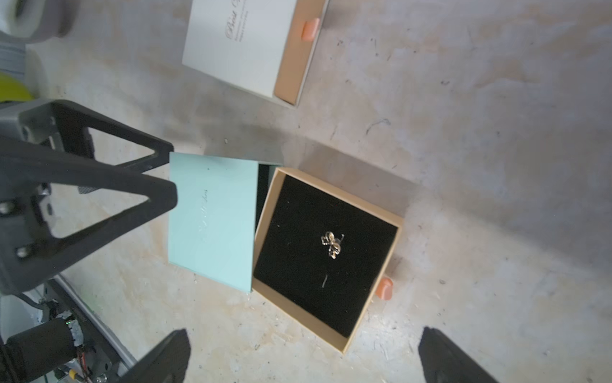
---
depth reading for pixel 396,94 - 16.1 centimeters
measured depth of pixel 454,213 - 15.0 centimeters
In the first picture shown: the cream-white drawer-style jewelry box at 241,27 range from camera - 17.0 centimeters
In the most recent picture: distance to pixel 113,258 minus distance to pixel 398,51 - 16.8 centimeters
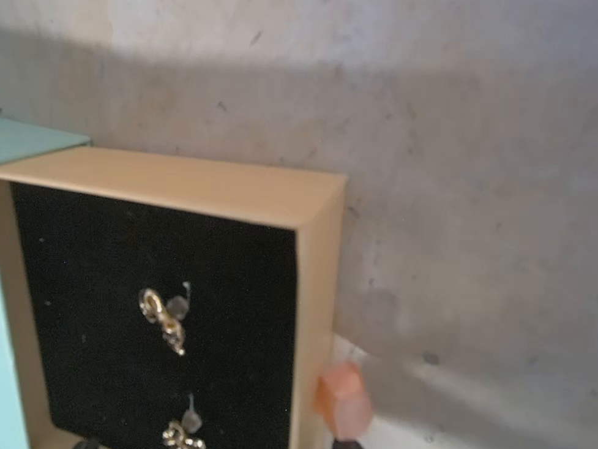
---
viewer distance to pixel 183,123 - 10.0 centimeters
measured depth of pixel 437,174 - 8.7 centimeters
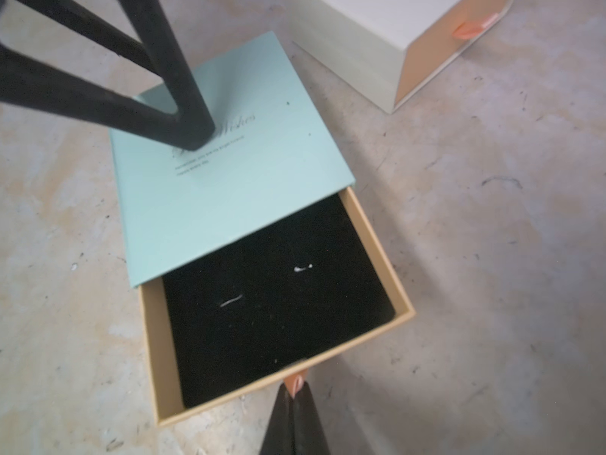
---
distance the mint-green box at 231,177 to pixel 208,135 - 2.2 centimeters
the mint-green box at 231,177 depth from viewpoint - 10.4 centimeters
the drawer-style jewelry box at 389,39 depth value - 11.9 centimeters
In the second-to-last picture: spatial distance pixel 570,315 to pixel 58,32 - 13.4 centimeters
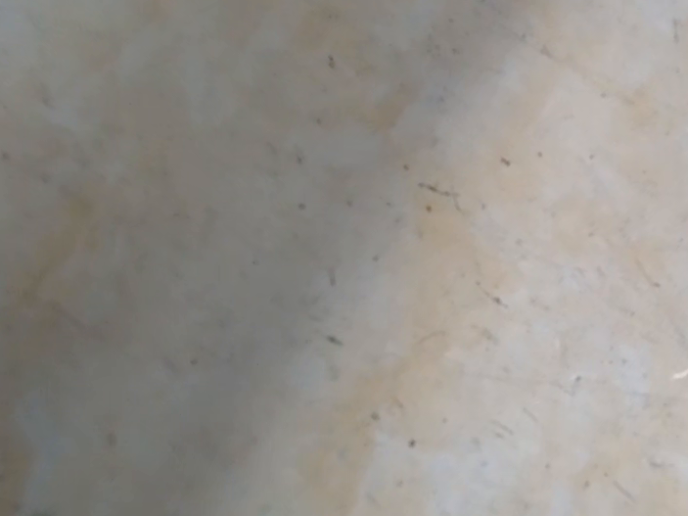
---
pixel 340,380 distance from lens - 10.7 centimeters
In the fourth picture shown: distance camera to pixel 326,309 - 11.1 centimeters
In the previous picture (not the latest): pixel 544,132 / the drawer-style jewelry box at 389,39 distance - 8.7 centimeters
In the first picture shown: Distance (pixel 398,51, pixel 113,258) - 40.1 centimeters
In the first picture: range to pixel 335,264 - 16.1 centimeters
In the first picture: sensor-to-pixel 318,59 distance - 18.3 centimeters
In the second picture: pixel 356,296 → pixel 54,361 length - 8.6 centimeters
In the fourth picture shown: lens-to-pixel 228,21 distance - 13.1 centimeters
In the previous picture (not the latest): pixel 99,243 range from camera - 14.3 centimeters
